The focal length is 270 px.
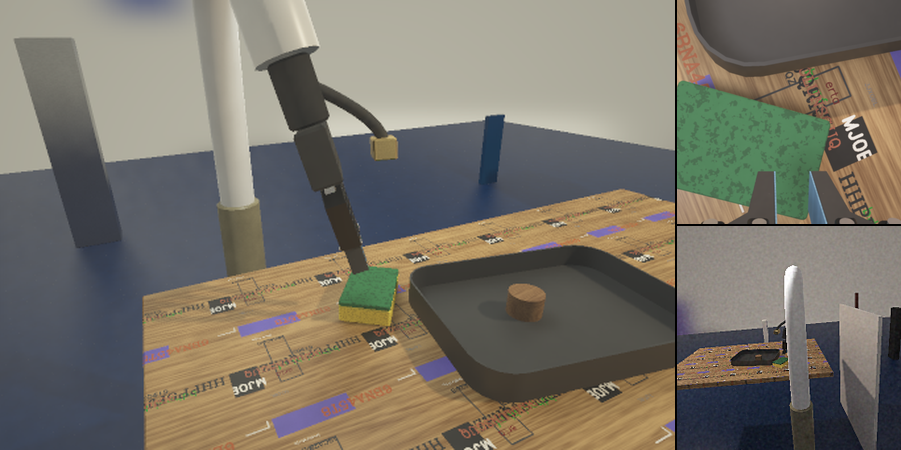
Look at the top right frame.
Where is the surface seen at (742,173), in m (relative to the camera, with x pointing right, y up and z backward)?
(-0.029, -0.038, -0.162)

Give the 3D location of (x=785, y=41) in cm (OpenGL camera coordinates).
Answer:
(-0.2, 5.2, -19.7)

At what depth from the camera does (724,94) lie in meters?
0.164

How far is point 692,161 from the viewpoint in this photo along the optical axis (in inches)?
6.26

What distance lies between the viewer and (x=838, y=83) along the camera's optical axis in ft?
0.668

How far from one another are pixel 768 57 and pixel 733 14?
4.0 cm

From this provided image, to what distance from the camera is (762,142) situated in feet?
0.542

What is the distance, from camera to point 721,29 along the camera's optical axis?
0.627 ft

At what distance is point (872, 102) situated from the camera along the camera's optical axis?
0.206m

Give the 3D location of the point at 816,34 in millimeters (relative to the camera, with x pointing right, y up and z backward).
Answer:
(21, 58, -200)

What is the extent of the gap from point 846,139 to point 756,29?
105 millimetres

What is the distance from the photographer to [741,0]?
7.64 inches

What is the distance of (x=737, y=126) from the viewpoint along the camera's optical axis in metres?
0.164

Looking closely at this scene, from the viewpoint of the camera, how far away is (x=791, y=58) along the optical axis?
6.45 inches
